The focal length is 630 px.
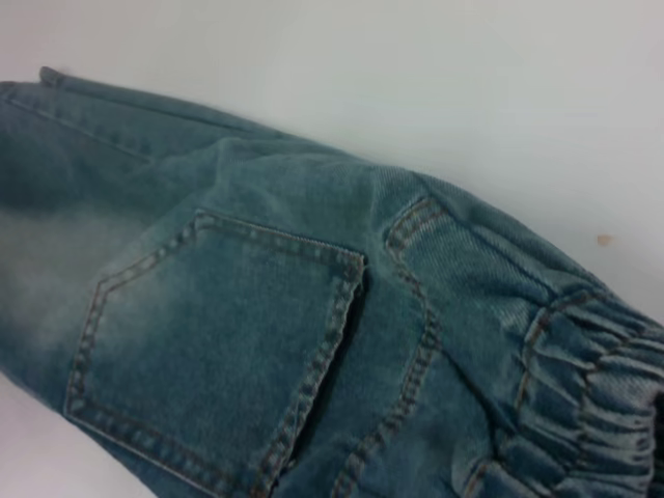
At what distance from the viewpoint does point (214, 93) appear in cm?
38.3

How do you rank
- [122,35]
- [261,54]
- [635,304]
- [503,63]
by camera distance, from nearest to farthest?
[635,304]
[503,63]
[261,54]
[122,35]

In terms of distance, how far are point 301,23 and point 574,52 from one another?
6.32 inches

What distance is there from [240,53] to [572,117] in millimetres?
206

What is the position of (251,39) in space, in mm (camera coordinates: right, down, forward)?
(-53, -129, 387)

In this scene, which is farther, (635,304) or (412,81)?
(412,81)

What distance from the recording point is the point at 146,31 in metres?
0.438

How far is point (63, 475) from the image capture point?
1.048ft

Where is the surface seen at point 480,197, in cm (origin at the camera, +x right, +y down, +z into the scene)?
(6.3, -2.4, 28.0)

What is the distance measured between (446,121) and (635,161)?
3.39 inches

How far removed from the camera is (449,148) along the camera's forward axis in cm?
29.6

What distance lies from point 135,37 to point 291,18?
0.130 m

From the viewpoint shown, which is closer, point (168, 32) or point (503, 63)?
point (503, 63)

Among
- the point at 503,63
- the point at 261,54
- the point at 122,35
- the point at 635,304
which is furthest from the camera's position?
the point at 122,35

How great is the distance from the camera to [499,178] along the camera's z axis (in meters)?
0.280

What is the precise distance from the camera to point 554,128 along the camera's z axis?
27.8cm

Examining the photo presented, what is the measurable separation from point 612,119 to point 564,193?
0.038 metres

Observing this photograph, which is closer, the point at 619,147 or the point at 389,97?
the point at 619,147

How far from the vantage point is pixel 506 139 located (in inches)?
11.24

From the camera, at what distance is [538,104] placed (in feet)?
0.936

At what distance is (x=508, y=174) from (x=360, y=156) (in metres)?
0.076

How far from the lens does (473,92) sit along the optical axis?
0.303 m

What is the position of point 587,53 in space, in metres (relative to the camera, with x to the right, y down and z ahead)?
(0.112, -0.088, 0.284)
